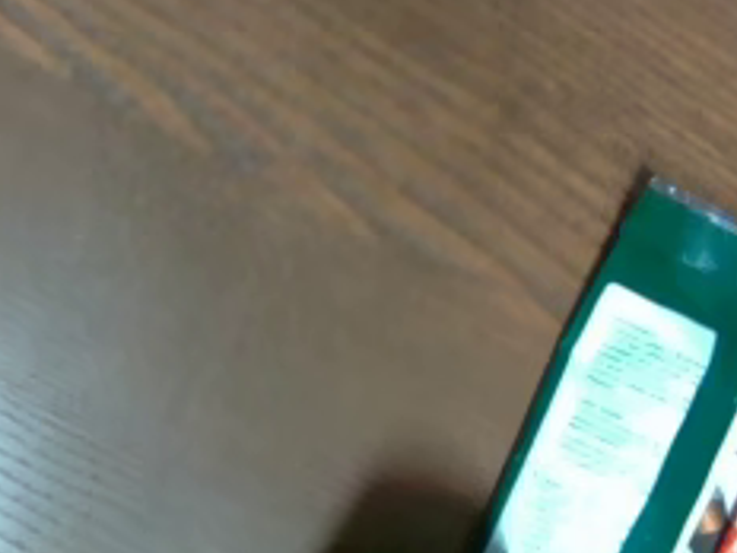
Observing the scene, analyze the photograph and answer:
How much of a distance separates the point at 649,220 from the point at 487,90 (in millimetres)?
83

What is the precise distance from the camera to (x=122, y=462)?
386 mm

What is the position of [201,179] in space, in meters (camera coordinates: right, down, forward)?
(-0.063, -0.037, 0.384)

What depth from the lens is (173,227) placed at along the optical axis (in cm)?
38.3

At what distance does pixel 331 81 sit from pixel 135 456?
0.16 m

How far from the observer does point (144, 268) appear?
0.38 m

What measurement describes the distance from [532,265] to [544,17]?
0.10m

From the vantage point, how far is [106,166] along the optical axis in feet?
1.23

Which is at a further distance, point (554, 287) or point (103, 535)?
point (554, 287)

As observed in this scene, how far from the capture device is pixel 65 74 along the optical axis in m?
0.37

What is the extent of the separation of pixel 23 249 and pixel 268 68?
0.11 meters

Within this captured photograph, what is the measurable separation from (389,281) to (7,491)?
162 mm

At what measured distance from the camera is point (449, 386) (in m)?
0.41

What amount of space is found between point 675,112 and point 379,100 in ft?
0.40

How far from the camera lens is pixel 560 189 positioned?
1.357ft

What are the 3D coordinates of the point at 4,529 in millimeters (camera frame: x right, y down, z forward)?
(-134, 93, 380)

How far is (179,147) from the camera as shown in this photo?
0.38 m

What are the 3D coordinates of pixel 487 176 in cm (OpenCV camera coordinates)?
(4.6, -4.0, 40.7)

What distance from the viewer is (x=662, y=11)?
41.7 cm

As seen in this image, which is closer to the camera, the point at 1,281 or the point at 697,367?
the point at 1,281

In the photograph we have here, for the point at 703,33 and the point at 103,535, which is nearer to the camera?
the point at 103,535
